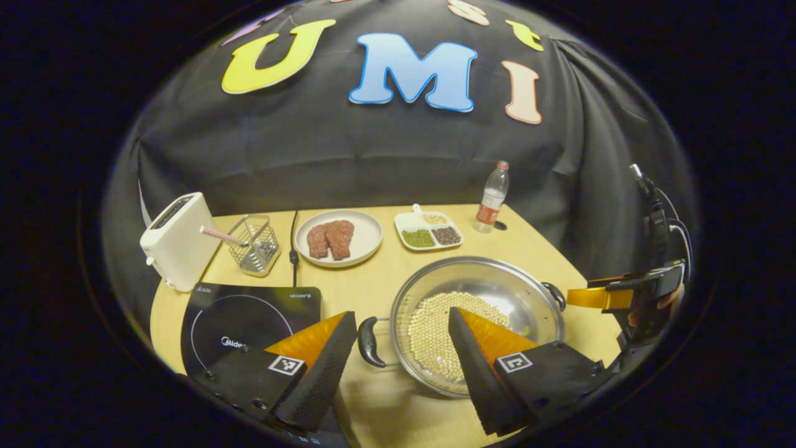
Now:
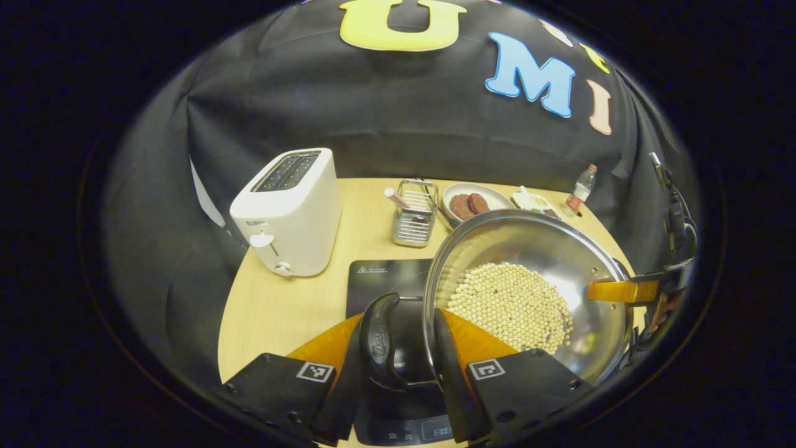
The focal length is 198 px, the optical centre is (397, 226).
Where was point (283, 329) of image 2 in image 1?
hidden
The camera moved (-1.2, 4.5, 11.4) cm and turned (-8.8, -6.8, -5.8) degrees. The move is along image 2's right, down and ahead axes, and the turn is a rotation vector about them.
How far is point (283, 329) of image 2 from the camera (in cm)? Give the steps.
Match in image 1: hidden, so can't triangulate
Estimated depth ≈ 23.2 cm
